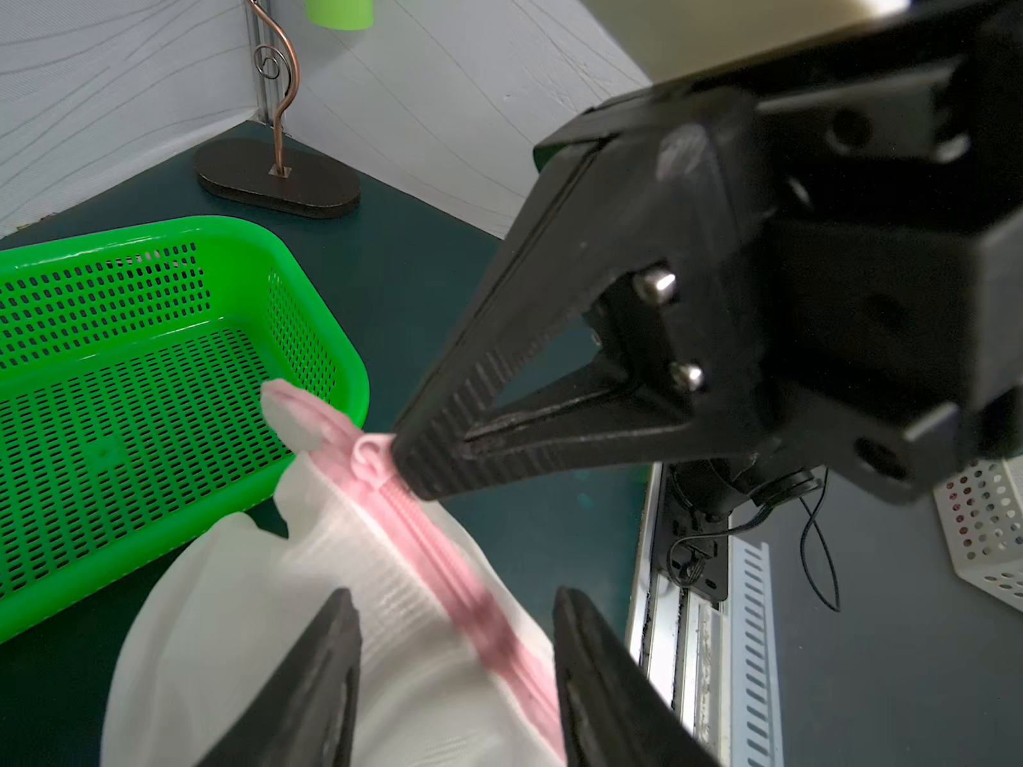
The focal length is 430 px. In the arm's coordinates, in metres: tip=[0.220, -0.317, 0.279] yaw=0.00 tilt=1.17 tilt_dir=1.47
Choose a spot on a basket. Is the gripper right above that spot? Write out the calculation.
Basket: at (63, 435)
Spot straight below the gripper: (375, 705)
Error right in the image ≈ -0.269 m
Error up in the image ≈ 0.162 m
Image right, in the arm's axes = (cos(yaw), sin(yaw)) = (cos(0.00), sin(0.00)) = (1.000, 0.000)
Image up, in the arm's axes = (-sin(yaw), cos(yaw)) = (0.000, 1.000)
Move = error right · image right + error up · image up = -0.269 · (1.000, 0.000) + 0.162 · (0.000, 1.000) = (-0.269, 0.162) m
Goal = tip + move = (0.220, -0.317) + (-0.269, 0.162) = (-0.049, -0.155) m
Distance to move = √((-0.269)² + 0.162²) = 0.314 m
Lined up (within 0.02 m)? 0.314 ≥ 0.02, so no
